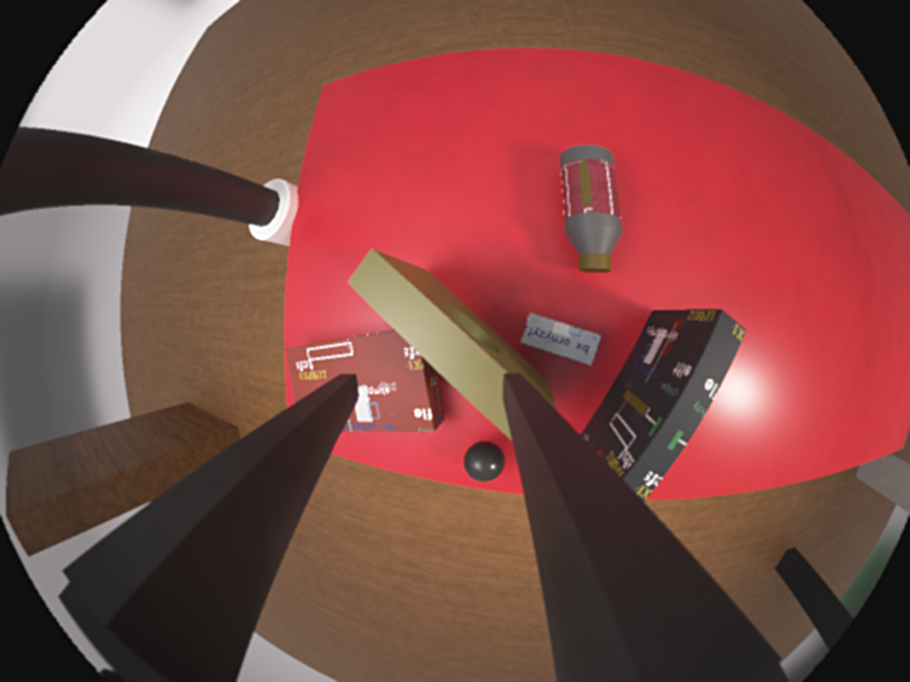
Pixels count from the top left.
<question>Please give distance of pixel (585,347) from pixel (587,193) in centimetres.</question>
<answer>13 cm</answer>
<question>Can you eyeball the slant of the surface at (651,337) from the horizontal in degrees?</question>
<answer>90 deg</answer>
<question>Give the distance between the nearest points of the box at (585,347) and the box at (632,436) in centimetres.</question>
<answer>4 cm</answer>
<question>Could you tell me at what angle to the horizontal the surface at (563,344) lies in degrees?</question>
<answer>0 deg</answer>
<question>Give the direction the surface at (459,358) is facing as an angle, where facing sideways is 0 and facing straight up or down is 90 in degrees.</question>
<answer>90 deg</answer>
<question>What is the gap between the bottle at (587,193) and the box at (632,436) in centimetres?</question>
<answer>6 cm</answer>
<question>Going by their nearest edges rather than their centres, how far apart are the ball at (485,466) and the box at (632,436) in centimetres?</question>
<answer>7 cm</answer>
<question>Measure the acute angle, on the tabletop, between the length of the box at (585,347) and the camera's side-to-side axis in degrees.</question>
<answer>16 deg</answer>
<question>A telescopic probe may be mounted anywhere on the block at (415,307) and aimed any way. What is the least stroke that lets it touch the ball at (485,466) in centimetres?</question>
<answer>5 cm</answer>
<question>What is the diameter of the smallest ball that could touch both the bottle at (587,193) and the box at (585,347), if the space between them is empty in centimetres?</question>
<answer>5 cm</answer>
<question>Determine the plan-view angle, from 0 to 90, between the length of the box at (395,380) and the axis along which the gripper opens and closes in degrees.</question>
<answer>8 deg</answer>
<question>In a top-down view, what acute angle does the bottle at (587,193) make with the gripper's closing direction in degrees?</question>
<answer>88 deg</answer>
